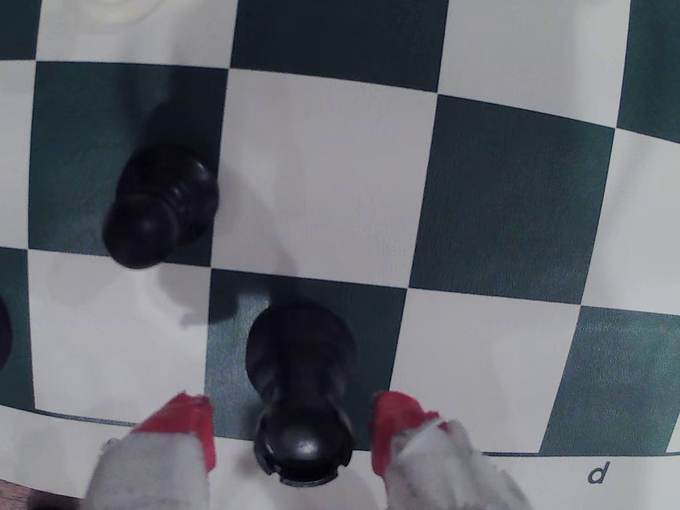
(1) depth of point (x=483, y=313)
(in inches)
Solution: 5.2in
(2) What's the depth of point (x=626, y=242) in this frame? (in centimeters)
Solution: 12.9cm
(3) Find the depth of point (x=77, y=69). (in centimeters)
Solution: 11.3cm
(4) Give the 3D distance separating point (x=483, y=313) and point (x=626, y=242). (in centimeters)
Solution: 3.3cm
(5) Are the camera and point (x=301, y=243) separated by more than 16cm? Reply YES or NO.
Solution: NO
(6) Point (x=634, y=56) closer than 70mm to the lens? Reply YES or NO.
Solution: NO
